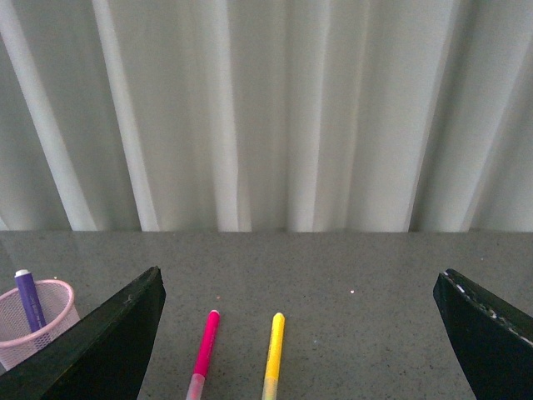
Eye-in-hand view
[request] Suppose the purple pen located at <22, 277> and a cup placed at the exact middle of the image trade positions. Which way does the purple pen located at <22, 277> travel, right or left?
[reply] Right.
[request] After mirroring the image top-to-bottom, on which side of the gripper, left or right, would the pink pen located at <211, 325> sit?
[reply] Left.
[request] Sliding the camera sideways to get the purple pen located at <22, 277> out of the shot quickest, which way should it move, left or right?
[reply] Right.
